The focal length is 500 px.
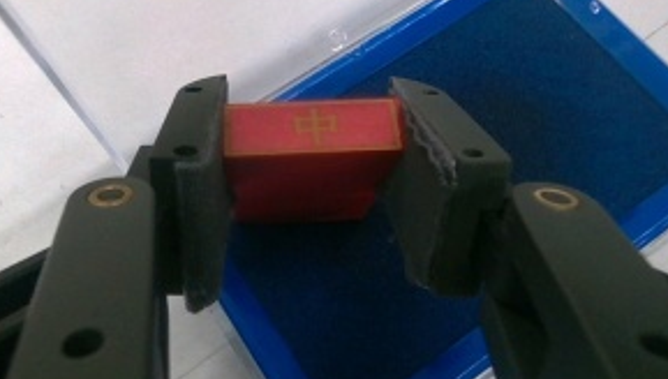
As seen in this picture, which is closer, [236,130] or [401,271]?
[236,130]

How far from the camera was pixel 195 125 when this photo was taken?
0.290 ft

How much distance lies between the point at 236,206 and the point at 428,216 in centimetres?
4.3

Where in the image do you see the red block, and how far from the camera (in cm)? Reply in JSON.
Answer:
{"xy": [308, 158], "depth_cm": 9.8}

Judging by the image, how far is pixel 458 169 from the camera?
82 mm

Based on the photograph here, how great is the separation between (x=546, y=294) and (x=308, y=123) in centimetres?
5.2

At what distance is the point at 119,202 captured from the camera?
2.85 inches

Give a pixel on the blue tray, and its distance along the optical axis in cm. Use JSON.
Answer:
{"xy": [521, 135], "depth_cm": 13.7}

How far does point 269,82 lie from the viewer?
0.151 meters

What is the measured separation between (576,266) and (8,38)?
0.551 feet

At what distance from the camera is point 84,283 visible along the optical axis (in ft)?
0.189

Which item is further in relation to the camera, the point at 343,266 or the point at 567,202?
the point at 343,266

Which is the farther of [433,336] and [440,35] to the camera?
[440,35]

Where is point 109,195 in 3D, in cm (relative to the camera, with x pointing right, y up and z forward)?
(-3.5, -0.1, 7.5)

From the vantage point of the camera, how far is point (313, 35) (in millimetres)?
157

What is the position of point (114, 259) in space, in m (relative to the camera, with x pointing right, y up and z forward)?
(-0.028, -0.009, 0.061)

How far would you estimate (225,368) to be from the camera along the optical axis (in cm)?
12.8

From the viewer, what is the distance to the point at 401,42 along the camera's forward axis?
0.138 meters

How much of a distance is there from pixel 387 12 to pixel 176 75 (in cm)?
6.9
